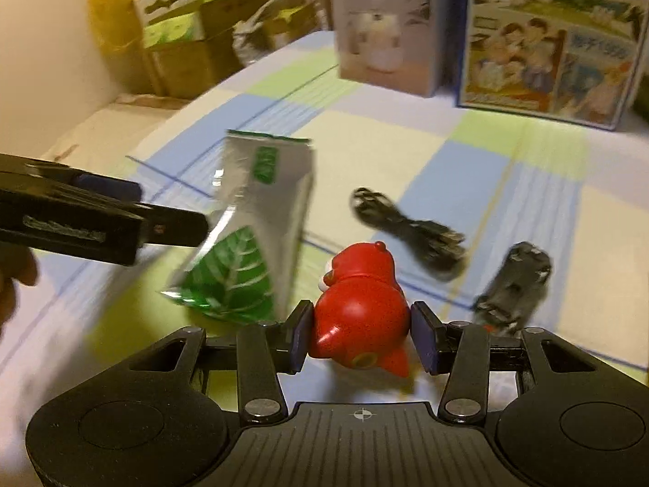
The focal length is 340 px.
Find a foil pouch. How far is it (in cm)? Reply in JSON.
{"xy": [239, 274], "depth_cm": 19.9}
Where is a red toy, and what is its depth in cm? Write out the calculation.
Location: (361, 311)
Endpoints: (318, 300), (409, 311)
Size in pixels = √((409 - 318)² + (311 - 300)²) = 92 px
Physical size ≈ 3.6 cm
Depth = focal length × physical size / size in pixels = 340 × 3.6 / 92 = 13.3 cm
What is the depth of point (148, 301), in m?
0.22
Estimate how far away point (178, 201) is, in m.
0.29
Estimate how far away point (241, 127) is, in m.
0.37
